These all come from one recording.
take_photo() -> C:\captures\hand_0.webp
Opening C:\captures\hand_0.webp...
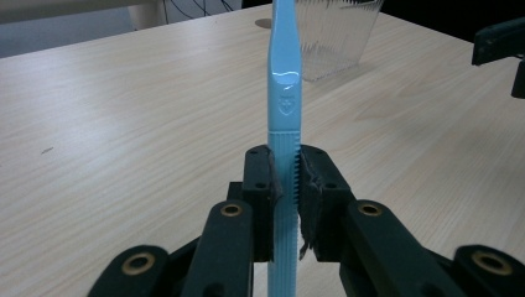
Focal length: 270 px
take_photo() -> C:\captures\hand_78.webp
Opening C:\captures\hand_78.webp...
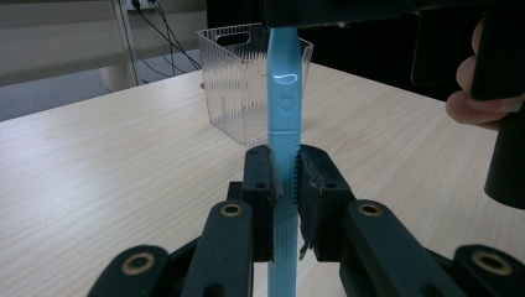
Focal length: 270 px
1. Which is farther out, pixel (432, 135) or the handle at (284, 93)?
Pixel (432, 135), I'd say.
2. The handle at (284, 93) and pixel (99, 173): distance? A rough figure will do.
26 centimetres or so.
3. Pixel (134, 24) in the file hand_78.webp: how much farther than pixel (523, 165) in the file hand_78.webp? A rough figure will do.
by 129 centimetres
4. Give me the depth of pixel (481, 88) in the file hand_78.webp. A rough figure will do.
Depth: 12 centimetres.
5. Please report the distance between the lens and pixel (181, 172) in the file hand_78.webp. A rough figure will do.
28 centimetres.
